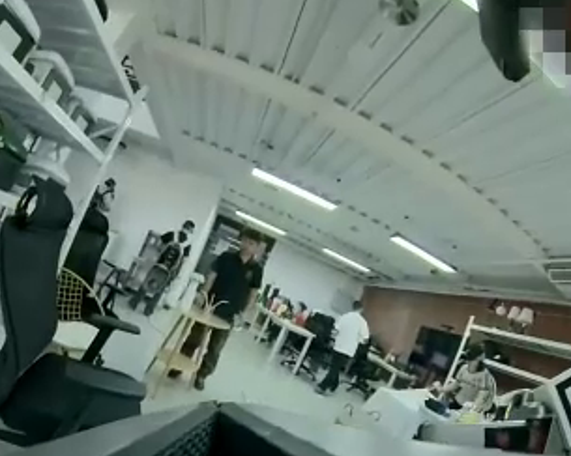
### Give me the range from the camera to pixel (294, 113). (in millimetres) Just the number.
2955

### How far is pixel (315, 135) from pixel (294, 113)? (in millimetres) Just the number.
375

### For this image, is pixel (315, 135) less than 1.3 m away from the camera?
no

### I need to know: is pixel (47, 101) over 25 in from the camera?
yes

